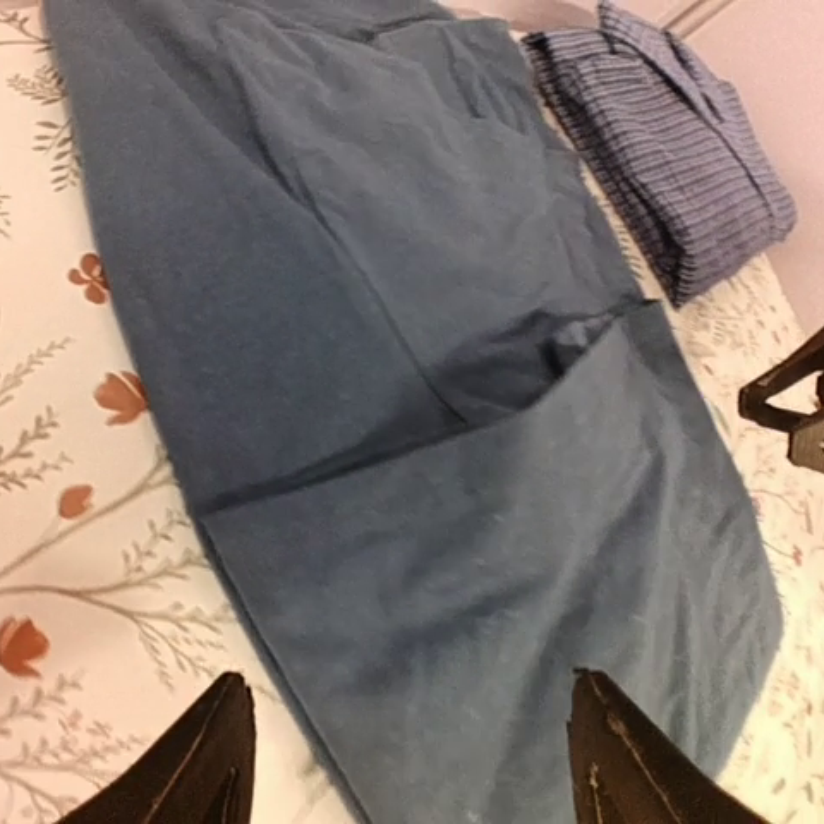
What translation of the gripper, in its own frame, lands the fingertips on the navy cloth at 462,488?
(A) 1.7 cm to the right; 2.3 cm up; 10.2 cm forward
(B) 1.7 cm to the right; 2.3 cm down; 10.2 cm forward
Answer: (B)
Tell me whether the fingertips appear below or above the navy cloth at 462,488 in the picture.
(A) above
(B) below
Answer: (B)
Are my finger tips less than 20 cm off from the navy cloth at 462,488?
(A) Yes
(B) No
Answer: (A)
